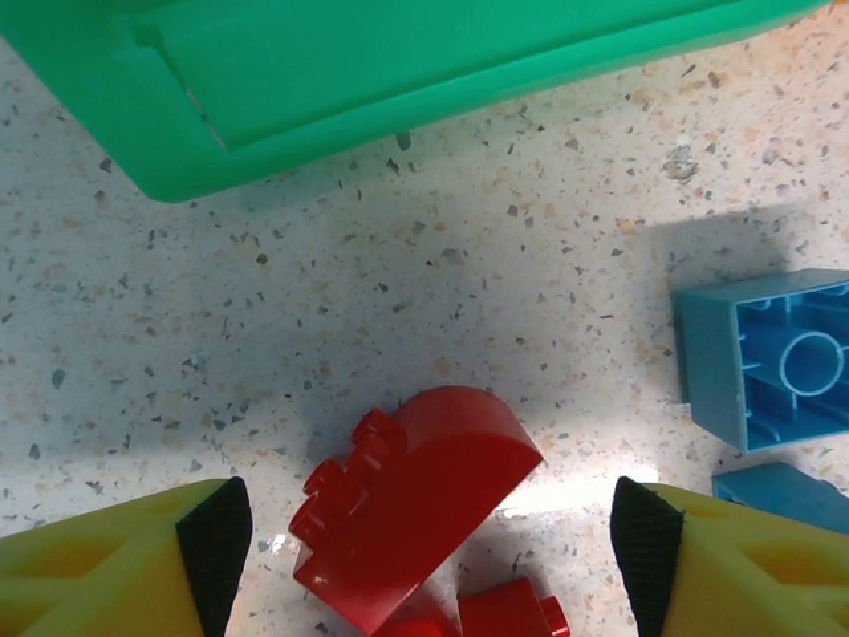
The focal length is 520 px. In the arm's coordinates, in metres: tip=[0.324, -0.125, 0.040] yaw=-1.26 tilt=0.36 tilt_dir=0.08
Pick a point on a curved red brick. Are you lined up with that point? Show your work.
Curved red brick: pixel (425, 491)
Where the gripper would land: (430, 503)
Offset right in the picture ≈ -0.001 m
Offset up in the picture ≈ 0.003 m
Picture right, in the arm's axes = (cos(yaw), sin(yaw)) = (cos(-1.26), sin(-1.26)) = (0.306, -0.952)
Picture up, in the arm's axes = (-sin(yaw), cos(yaw)) = (0.952, 0.306)
Move = offset right * picture right + offset up * picture up = -0.001 * (0.306, -0.952) + 0.003 * (0.952, 0.306) = (0.003, 0.002) m
Target = tip + move = (0.324, -0.125) + (0.003, 0.002) = (0.327, -0.123) m
Length of the move = sqrt(0.003^2 + 0.002^2) = 0.004 m
Lined up (within 0.02 m)? 0.004 < 0.02, so yes
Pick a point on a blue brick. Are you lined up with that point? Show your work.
Blue brick: pixel (770, 358)
Where the gripper would land: (430, 503)
Offset right in the picture ≈ 0.070 m
Offset up in the picture ≈ 0.025 m
Picture right, in the arm's axes = (cos(yaw), sin(yaw)) = (cos(-1.26), sin(-1.26)) = (0.306, -0.952)
Picture up, in the arm's axes = (-sin(yaw), cos(yaw)) = (0.952, 0.306)
Move = offset right * picture right + offset up * picture up = 0.070 * (0.306, -0.952) + 0.025 * (0.952, 0.306) = (0.045, -0.059) m
Target = tip + move = (0.324, -0.125) + (0.045, -0.059) = (0.369, -0.184) m
Length of the move = sqrt(0.045^2 + (-0.059)^2) = 0.074 m
Lined up (within 0.02 m)? 0.074 >= 0.02, so no
